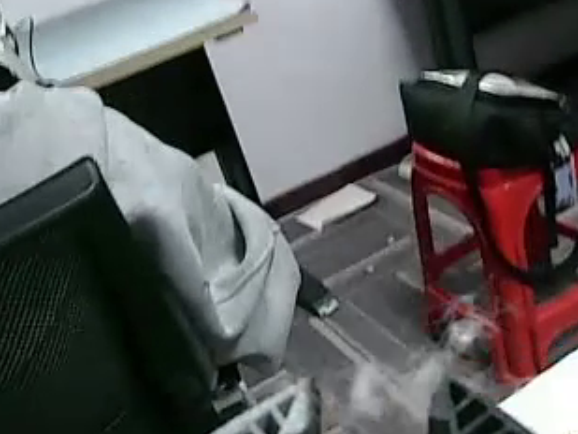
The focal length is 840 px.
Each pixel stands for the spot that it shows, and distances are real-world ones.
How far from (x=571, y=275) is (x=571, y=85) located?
1116 millimetres

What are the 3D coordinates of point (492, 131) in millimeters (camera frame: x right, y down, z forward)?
(337, -141, 1378)

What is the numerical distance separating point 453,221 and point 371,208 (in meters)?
0.338

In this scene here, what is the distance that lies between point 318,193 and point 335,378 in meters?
0.796

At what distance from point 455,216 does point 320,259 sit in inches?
14.04

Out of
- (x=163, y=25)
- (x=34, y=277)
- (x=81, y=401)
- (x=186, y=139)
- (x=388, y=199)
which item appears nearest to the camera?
(x=34, y=277)

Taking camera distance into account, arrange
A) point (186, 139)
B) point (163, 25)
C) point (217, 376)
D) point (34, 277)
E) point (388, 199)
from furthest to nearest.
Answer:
point (388, 199), point (186, 139), point (163, 25), point (217, 376), point (34, 277)

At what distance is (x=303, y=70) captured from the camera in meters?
2.226

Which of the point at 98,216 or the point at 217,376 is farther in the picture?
the point at 217,376

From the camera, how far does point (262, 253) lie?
0.799m

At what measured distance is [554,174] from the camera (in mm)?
1421

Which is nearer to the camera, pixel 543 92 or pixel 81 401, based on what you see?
pixel 81 401

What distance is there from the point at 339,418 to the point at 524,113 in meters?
0.651

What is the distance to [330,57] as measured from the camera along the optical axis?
2.242m

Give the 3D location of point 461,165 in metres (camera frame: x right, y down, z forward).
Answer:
(0.295, -0.089, 1.433)

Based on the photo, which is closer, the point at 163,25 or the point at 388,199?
the point at 163,25

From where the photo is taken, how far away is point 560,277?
1.505 metres

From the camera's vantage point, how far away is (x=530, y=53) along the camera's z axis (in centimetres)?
239.0

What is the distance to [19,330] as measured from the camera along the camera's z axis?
615 mm

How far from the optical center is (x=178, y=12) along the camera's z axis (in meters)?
1.698

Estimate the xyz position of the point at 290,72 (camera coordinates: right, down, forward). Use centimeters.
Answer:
(0.6, -37.6, 221.4)

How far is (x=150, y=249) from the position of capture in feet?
2.194

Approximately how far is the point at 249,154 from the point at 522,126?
100.3 cm
